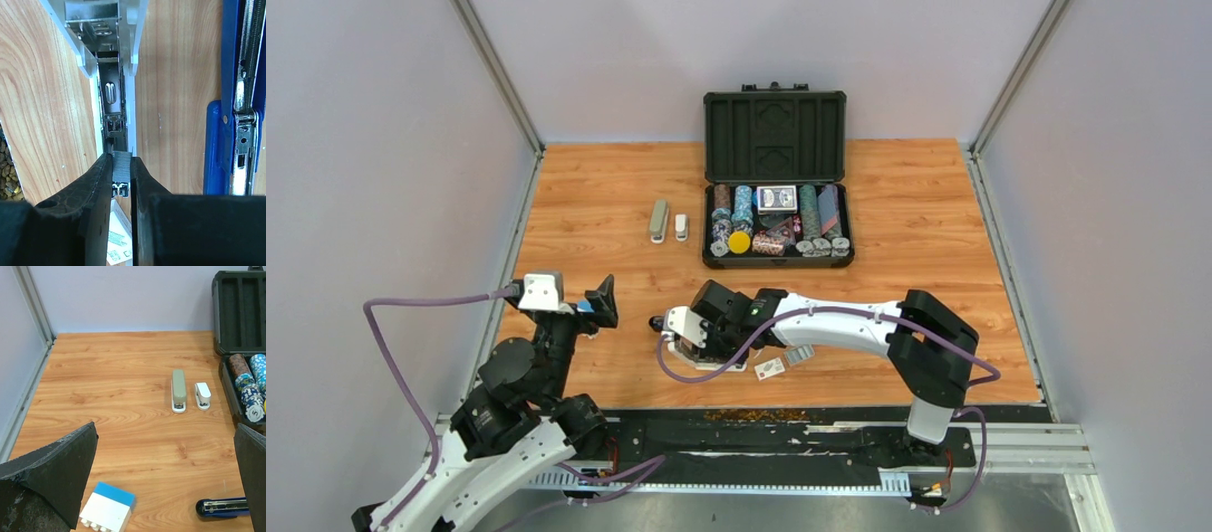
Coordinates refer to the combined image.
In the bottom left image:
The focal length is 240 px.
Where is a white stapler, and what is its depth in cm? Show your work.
Location: (202, 395)
Edge pixels: (203, 382), (203, 410)
Size in the image = 410 − 382 = 28 px
Physical size ≈ 6.1 cm
Depth = focal length × physical size ÷ size in the image = 240 × 6.1 ÷ 28 = 52.3 cm
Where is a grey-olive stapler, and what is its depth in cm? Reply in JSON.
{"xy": [179, 391], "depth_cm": 49.6}
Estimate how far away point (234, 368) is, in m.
0.547
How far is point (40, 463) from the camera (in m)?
0.084
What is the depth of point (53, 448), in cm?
9.9
